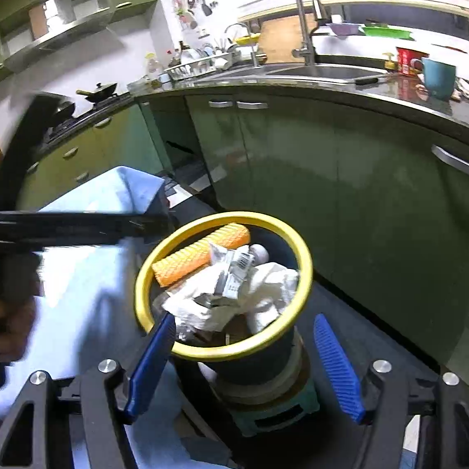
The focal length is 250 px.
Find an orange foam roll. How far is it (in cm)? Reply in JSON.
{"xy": [198, 255], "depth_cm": 32.8}
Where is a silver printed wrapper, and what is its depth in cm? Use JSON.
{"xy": [235, 271], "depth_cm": 27.8}
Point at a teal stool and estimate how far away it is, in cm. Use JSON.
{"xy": [276, 411], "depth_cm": 50.4}
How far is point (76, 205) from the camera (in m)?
0.444
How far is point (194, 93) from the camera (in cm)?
90.6
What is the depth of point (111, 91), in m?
1.548
